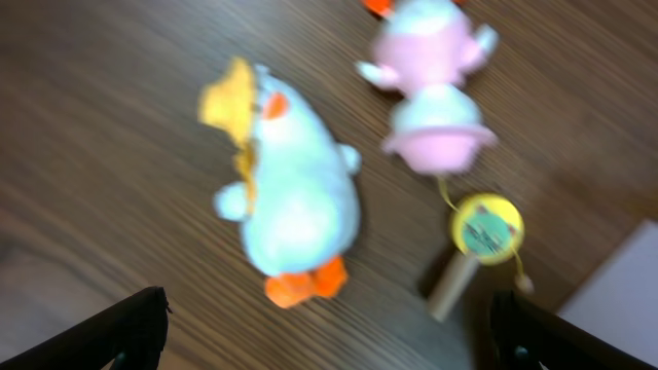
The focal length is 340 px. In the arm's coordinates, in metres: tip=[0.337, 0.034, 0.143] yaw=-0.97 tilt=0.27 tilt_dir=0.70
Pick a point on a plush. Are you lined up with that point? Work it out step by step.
Plush: pixel (291, 204)
Where the gripper would land: (332, 215)
Error right in the image ≈ -0.023 m
Error up in the image ≈ 0.006 m
Image right, in the arm's axes = (cos(yaw), sin(yaw)) = (cos(-0.97), sin(-0.97)) = (0.565, -0.825)
Image up, in the arm's axes = (-sin(yaw), cos(yaw)) = (0.825, 0.565)
Move = error right × image right + error up × image up = -0.023 × (0.565, -0.825) + 0.006 × (0.825, 0.565) = (-0.008, 0.022) m
New position = tip + move = (0.337, 0.034) + (-0.008, 0.022) = (0.329, 0.056) m
Length of the move = √((-0.008)² + 0.022²) = 0.023 m
Lined up (within 0.02 m)? 0.023 ≥ 0.02, so no
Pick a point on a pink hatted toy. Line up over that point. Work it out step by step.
Pink hatted toy: pixel (430, 51)
Where the gripper would land: (332, 215)
Error right in the image ≈ 0.052 m
Error up in the image ≈ 0.090 m
Image right, in the arm's axes = (cos(yaw), sin(yaw)) = (cos(-0.97), sin(-0.97)) = (0.565, -0.825)
Image up, in the arm's axes = (-sin(yaw), cos(yaw)) = (0.825, 0.565)
Move = error right × image right + error up × image up = 0.052 × (0.565, -0.825) + 0.090 × (0.825, 0.565) = (0.104, 0.008) m
New position = tip + move = (0.337, 0.034) + (0.104, 0.008) = (0.441, 0.042) m
Length of the move = √(0.104² + 0.008²) = 0.104 m
Lined up to begin with (within 0.02 m)? 0.104 ≥ 0.02, so no
